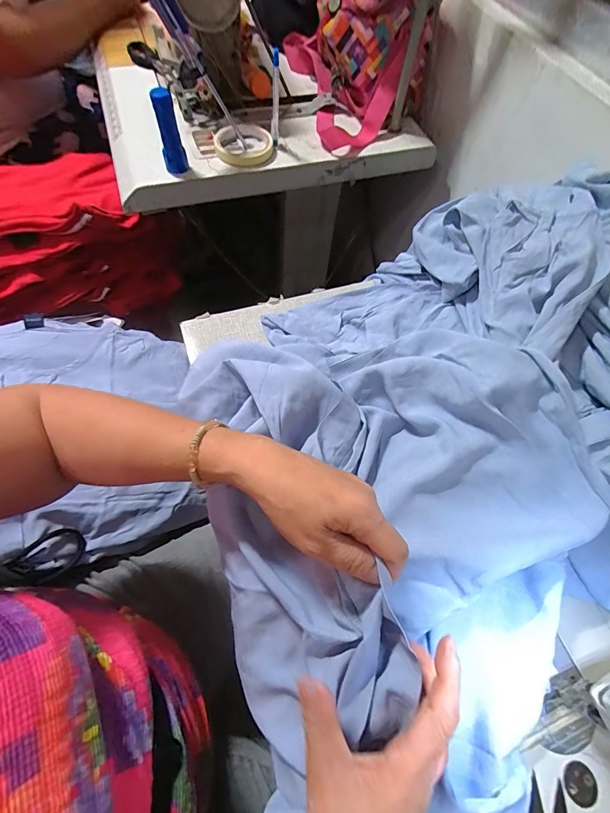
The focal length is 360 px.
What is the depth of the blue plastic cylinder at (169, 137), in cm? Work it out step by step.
Opposite edges: (157, 86), (179, 175)
Physical size ≈ 12.7 cm
Size in the image = √((179 − 157)² + (175 − 86)²) = 92 px
Distance from the camera = focal length × physical size / size in the image = 360 × 12.7 / 92 = 49.7 cm
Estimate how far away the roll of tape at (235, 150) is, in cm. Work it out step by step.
Opposite edges: (213, 145), (273, 145)
Physical size ≈ 9.6 cm
Size in the image = 273 − 213 = 60 px
Distance from the camera = focal length × physical size / size in the image = 360 × 9.6 / 60 = 57.6 cm
